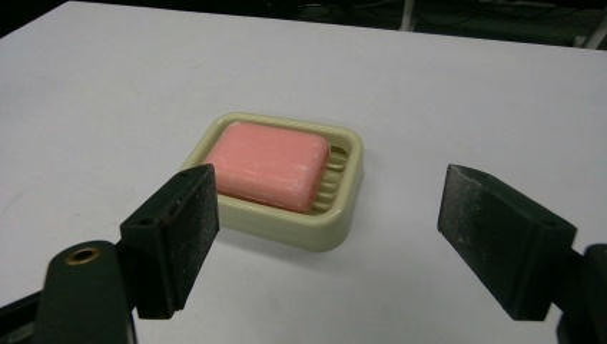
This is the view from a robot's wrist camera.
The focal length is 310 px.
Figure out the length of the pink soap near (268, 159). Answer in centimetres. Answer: 7.7cm.
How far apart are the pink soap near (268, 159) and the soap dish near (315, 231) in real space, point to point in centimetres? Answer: Approximately 5.5cm.
